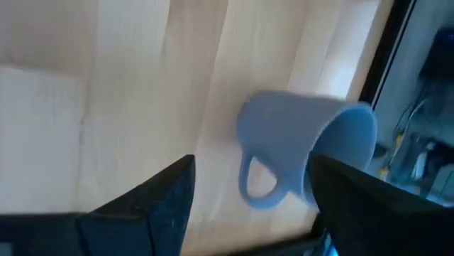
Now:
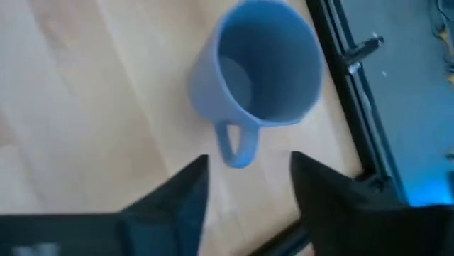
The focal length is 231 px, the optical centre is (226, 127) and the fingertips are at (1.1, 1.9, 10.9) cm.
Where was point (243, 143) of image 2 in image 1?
[271, 194]
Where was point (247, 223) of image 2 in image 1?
[219, 233]
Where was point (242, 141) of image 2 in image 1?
[271, 192]
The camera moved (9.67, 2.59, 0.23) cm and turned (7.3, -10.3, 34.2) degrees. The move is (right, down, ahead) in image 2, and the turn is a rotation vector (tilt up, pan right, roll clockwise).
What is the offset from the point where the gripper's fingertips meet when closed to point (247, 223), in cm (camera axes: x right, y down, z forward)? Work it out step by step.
Match in image 1: (219, 233)
Lens distortion: small
With the camera's turn undone = (219, 233) rotated by (-7.3, 10.3, -34.2) degrees = (336, 245)
Shift in x = 336 − 247 = 89 px
Pixels from centre = 336 − 226 = 110 px
Depth = (focal length × move right − pixels from centre × move ahead) ÷ shift = (231 × 9.67 − 110 × 0.23) ÷ 89 = (2233.77 − 25.3) ÷ 89 = 2208.47 ÷ 89 = 24.8 cm
Right of the camera = (x − centre x) × depth ÷ focal length = (247 − 226) × 24.8 ÷ 231 = 2.3 cm
Down from the camera = (y − centre y) × depth ÷ focal length = (223 − 127) × 24.8 ÷ 231 = 10.3 cm
From the fingertips = (right, down, depth) − fingertips = (2.3, 10.3, 24.8) − (1.1, 1.9, 10.9) = (1.2, 8.4, 13.9) cm
Between the fingers? no
